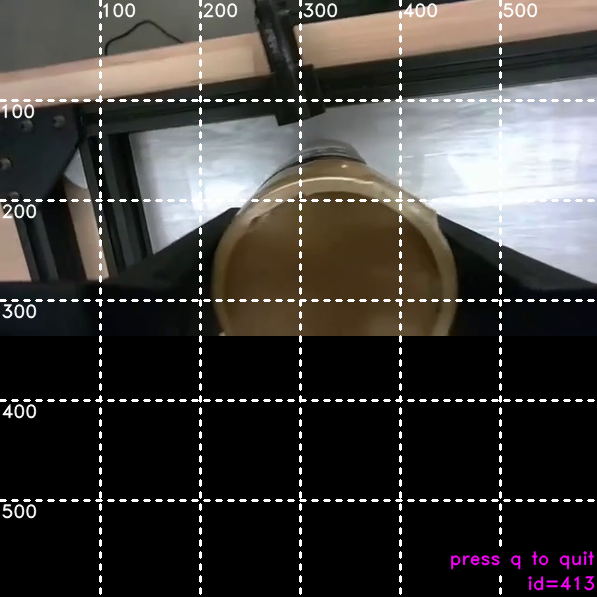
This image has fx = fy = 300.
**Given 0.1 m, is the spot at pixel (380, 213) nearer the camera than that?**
yes

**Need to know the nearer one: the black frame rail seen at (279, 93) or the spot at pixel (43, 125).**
black frame rail seen at (279, 93)

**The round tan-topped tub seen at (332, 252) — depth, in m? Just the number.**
0.074

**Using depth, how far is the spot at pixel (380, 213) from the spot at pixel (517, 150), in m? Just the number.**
0.138

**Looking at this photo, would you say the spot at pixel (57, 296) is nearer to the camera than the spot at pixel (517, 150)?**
yes

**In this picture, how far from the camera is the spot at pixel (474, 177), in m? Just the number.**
0.169

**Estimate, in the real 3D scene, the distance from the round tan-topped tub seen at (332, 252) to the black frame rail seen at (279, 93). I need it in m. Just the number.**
0.093

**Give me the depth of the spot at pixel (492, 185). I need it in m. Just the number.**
0.169

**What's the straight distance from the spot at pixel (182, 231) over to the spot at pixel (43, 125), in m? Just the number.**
0.098

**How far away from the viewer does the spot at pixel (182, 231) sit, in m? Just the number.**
0.194

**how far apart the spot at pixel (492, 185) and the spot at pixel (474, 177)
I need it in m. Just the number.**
0.011

